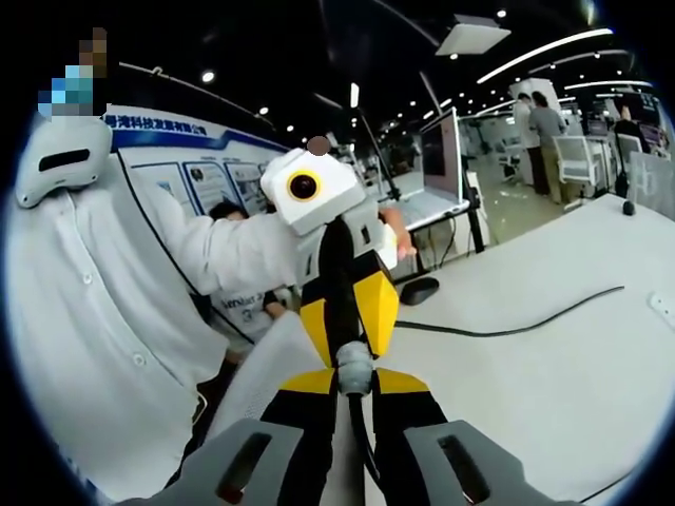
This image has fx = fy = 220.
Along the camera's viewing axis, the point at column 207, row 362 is 19.5 cm out.
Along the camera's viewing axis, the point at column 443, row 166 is 55.1 cm out.
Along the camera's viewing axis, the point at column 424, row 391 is 7.9 cm out.
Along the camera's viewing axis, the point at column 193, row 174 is 155.7 cm out.
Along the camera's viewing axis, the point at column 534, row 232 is 49.1 cm out.
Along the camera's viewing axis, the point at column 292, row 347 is 32.0 cm out.
